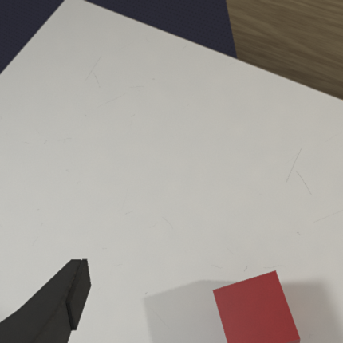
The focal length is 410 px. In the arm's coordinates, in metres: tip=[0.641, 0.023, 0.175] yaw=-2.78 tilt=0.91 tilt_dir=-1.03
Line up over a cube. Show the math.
Cube: at (255, 316)
Spot straight below the gripper: (250, 310)
Error right in the image ≈ 0.003 m
Error up in the image ≈ -0.004 m
Image right, in the arm's axes = (cos(yaw), sin(yaw)) = (cos(-2.78), sin(-2.78)) = (-0.935, -0.354)
Image up, in the arm's axes = (-sin(yaw), cos(yaw)) = (0.354, -0.935)
Move = error right × image right + error up × image up = 0.003 × (-0.935, -0.354) + (-0.004) × (0.354, -0.935) = (-0.004, 0.003) m
Goal = tip + move = (0.641, 0.023) + (-0.004, 0.003) = (0.637, 0.026) m
Distance to move = √((-0.004)² + 0.003²) = 0.005 m
Lined up to begin with (within 0.02 m)? 0.005 < 0.02, so yes
